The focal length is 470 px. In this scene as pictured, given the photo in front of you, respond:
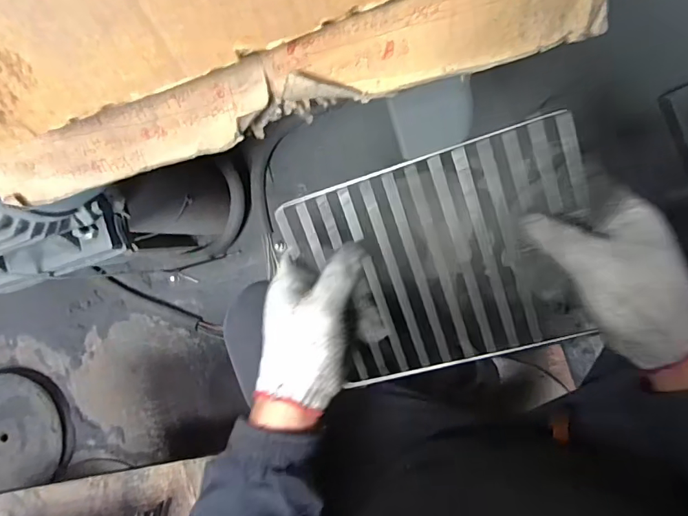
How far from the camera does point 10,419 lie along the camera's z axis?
1.117 metres

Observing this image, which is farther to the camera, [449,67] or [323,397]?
[323,397]

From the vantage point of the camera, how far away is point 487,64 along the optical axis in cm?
26.0

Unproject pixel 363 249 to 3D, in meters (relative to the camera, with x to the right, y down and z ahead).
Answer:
(0.018, -0.008, 0.415)

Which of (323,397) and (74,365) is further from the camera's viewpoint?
(74,365)

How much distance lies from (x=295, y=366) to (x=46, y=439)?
1035mm

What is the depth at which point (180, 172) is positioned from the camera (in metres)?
0.757

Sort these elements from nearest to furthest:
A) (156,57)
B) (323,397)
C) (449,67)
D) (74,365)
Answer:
(156,57) → (449,67) → (323,397) → (74,365)

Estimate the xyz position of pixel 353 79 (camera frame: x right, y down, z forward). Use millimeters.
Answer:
(5, -99, 260)

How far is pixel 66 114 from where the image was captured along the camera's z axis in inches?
8.89

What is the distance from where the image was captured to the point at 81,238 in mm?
519

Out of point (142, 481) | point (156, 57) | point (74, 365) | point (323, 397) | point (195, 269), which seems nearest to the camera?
point (156, 57)

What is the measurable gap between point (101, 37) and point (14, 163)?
0.130 m

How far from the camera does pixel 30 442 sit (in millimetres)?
1103

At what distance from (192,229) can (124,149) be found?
1.996ft

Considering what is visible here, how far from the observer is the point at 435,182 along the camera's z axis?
0.388 metres

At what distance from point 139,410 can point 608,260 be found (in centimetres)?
107.9

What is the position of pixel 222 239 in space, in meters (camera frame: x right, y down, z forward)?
(-0.256, -0.039, 0.987)

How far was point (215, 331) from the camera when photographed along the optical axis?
3.492ft

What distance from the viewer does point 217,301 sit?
1.053 m

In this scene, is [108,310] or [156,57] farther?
[108,310]

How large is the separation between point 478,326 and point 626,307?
0.125 meters

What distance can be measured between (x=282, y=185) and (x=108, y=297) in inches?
19.18
